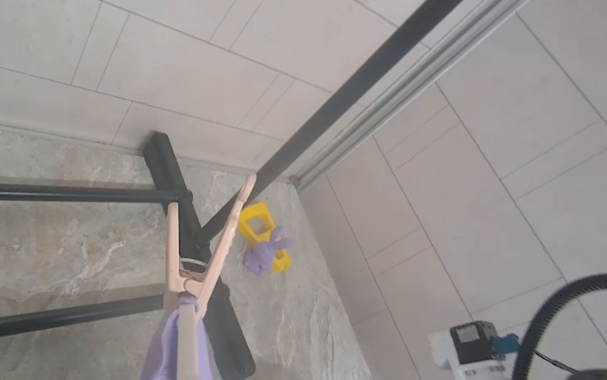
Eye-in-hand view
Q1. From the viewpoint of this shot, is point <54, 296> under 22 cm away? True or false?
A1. false

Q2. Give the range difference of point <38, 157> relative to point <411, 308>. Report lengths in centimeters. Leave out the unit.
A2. -33.5

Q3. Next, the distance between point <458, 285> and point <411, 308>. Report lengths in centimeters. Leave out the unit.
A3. 8.8

